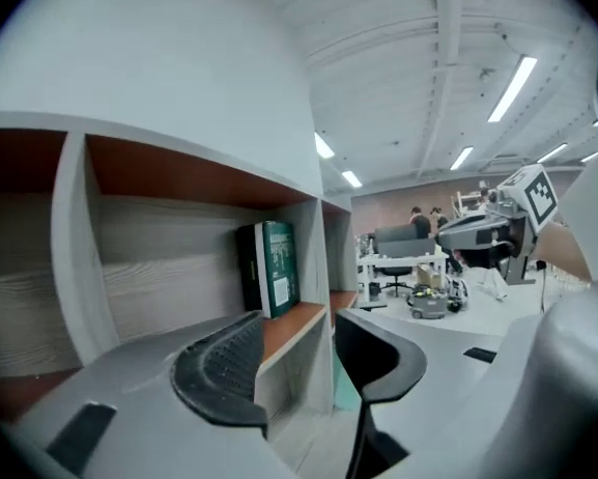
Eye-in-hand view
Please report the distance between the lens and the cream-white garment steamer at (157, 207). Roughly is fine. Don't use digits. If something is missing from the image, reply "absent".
absent
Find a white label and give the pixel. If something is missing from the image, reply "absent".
(281, 291)
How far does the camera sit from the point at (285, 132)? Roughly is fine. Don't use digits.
forty-six centimetres
